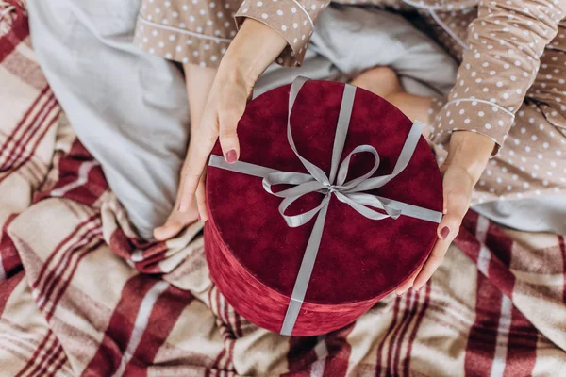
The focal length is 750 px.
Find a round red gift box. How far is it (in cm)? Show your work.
Location: (346, 234)
Endpoints: (258, 324), (378, 96)
Span in pixels = sqrt((378 - 258)**2 + (324 - 96)**2) = 258 px
True span ~ 26.0 cm
Distance = focal length * true span / span in pixels = 750 * 26.0 / 258 = 75.6 cm
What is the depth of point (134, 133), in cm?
99.6
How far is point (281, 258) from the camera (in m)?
0.738
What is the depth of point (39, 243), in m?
0.956
